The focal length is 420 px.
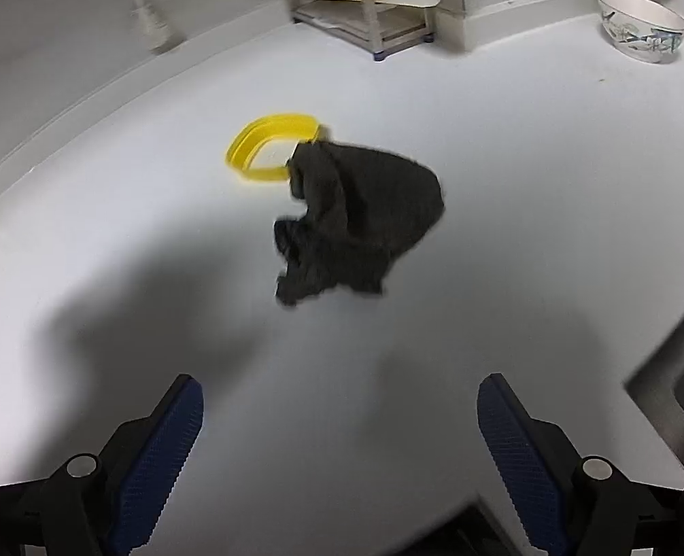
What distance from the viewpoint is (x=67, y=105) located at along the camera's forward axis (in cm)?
44.3

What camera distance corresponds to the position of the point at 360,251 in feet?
0.801

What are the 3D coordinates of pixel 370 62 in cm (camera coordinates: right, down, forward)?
(3.1, -22.9, 40.2)

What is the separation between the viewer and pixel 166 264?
0.289 metres

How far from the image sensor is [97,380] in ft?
0.797

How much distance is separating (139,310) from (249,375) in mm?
106

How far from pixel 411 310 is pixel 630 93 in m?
0.328

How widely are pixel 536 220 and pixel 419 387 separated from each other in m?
0.134

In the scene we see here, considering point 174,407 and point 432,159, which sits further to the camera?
point 432,159

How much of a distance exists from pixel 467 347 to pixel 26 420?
1.020 ft

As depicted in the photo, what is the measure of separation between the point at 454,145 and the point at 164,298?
24.1 centimetres

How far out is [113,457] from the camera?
0.243 ft

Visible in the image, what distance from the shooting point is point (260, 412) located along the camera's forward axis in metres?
0.212

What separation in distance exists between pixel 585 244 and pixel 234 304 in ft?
0.737

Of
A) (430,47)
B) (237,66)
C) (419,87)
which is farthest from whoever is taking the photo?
(237,66)

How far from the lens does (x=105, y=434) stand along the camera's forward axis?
21.9cm

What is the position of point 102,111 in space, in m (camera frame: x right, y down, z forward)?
(-0.328, -0.229, 0.472)

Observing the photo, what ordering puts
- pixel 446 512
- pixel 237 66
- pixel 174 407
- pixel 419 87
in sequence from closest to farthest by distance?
pixel 174 407
pixel 446 512
pixel 419 87
pixel 237 66

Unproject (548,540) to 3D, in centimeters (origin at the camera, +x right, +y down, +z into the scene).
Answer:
(4.1, 5.2, 6.4)

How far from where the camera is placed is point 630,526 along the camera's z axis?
0.172 ft

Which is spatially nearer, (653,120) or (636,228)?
(636,228)

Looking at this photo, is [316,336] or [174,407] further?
[316,336]

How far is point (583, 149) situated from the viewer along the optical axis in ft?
0.910
